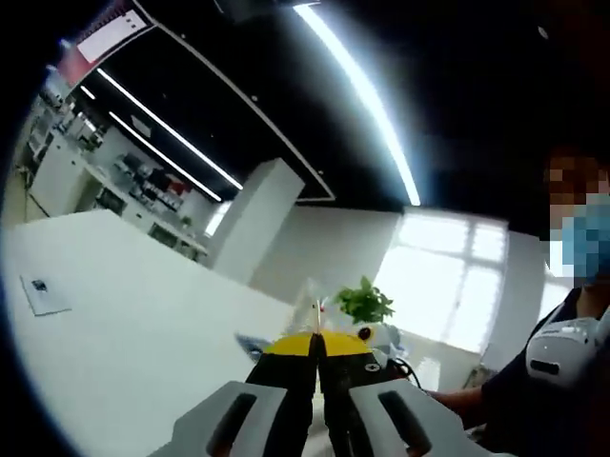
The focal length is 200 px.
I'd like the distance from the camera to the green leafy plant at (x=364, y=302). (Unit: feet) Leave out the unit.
3.6
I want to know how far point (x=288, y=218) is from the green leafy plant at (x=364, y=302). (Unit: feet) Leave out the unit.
11.8
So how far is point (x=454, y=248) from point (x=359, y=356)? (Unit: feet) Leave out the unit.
9.1
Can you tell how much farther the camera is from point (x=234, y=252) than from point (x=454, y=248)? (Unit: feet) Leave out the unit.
1.7
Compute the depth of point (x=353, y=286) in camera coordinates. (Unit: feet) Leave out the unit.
9.2
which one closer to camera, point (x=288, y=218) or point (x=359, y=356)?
point (x=359, y=356)
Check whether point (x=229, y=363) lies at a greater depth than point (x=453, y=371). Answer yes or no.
no
